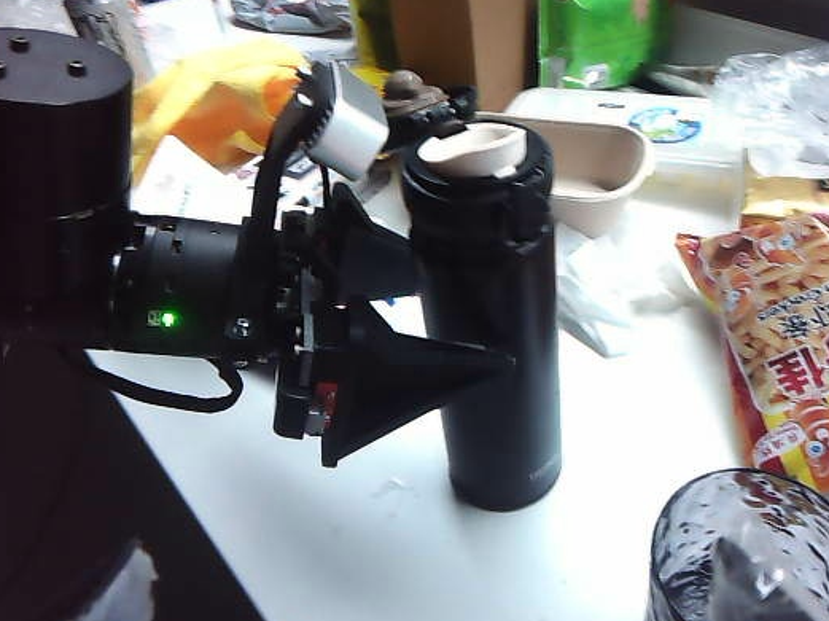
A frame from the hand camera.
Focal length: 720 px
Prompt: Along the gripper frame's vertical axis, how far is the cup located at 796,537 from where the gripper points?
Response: 0.169 m down.

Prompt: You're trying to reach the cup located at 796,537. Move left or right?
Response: Right.

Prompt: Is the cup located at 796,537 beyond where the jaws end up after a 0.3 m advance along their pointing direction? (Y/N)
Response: N.

